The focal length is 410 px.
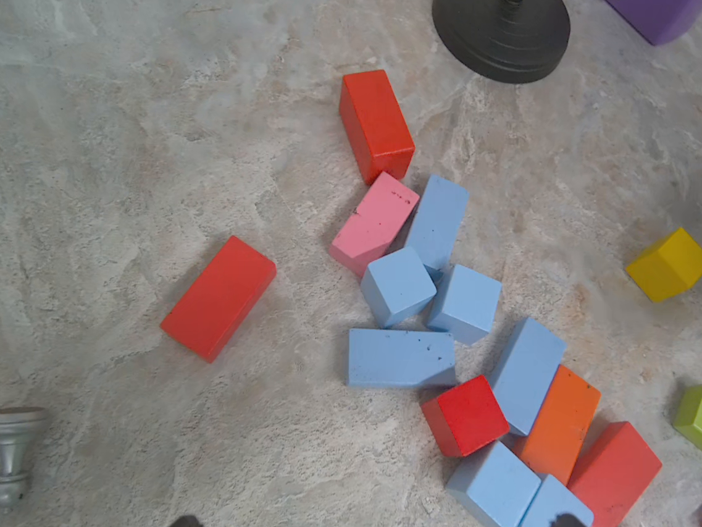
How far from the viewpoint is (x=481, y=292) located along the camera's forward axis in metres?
0.22

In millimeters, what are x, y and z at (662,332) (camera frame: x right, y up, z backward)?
(204, -43, -255)

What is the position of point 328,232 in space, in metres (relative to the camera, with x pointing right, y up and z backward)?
(-0.013, 0.016, -0.253)

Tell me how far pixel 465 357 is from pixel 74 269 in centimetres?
21.6

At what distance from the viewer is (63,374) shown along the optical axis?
0.21 metres

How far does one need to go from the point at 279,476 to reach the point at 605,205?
0.27 meters

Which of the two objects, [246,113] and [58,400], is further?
[246,113]

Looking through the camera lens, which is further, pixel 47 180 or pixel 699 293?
pixel 699 293

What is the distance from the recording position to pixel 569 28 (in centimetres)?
32.8

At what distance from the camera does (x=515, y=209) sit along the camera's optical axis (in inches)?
10.85

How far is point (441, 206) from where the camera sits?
0.25m

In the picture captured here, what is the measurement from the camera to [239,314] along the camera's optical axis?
0.22 m

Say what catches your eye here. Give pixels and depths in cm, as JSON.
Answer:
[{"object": "bench", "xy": [60, 174], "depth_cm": 24.8}]

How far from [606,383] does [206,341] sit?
0.757 ft

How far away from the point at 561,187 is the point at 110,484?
1.021 ft

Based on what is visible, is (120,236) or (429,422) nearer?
(429,422)

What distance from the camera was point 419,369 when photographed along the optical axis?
21.4 cm

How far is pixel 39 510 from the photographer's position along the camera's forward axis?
0.19 meters
